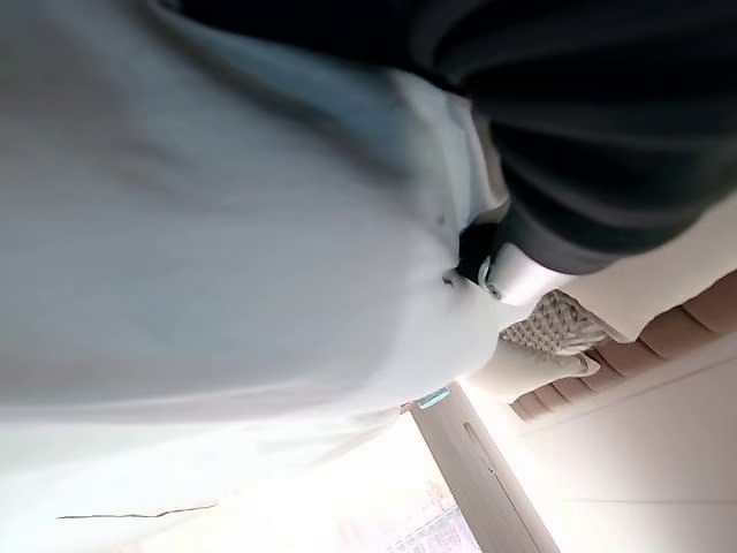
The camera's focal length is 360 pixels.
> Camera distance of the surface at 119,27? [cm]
The camera is 9.6 centimeters from the surface at 119,27.
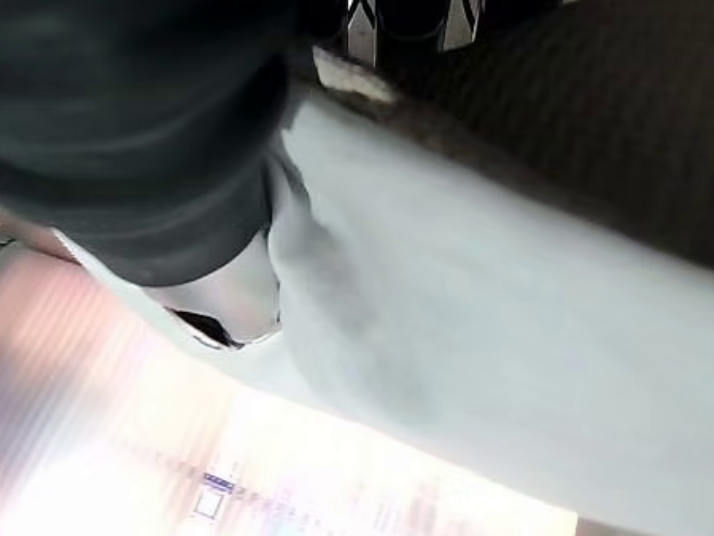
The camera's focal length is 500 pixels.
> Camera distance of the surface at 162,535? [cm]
The camera is 172.0 centimeters from the surface at 162,535.
